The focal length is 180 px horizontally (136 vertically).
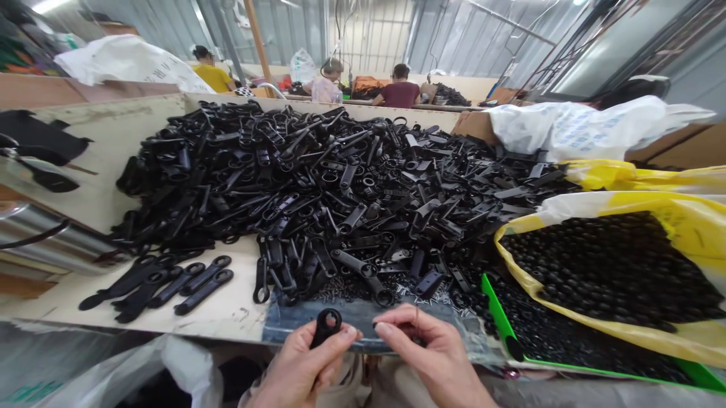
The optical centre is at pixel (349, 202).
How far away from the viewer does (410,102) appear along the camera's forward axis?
190.1 cm

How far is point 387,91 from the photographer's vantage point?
1842mm

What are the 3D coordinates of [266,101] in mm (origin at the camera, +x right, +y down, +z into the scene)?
(-212, -344, 457)

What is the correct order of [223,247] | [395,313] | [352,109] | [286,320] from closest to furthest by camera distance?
[395,313] < [286,320] < [223,247] < [352,109]

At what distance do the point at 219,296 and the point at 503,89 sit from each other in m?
3.495

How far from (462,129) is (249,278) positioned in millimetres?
713

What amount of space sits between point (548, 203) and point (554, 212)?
27mm

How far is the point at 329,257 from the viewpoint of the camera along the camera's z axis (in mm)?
325

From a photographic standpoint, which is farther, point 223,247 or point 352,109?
point 352,109

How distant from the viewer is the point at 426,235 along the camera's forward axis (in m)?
0.353

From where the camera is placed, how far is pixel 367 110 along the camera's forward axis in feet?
1.568

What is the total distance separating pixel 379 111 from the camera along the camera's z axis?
479 mm

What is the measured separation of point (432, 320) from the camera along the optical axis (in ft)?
0.682

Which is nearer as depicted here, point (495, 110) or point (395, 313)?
point (395, 313)

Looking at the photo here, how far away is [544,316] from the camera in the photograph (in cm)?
28.6

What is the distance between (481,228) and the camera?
34.1 centimetres

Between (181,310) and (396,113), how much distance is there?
2.262 ft

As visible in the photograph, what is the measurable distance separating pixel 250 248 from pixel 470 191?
52.5 centimetres

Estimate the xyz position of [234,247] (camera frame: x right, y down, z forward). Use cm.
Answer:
(-25.6, 13.2, 39.8)

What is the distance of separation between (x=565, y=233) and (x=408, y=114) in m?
0.501

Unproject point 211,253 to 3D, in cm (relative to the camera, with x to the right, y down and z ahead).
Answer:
(-29.4, 14.3, 38.2)

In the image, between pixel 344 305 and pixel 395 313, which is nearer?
pixel 395 313

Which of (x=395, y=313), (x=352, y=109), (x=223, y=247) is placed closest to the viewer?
(x=395, y=313)
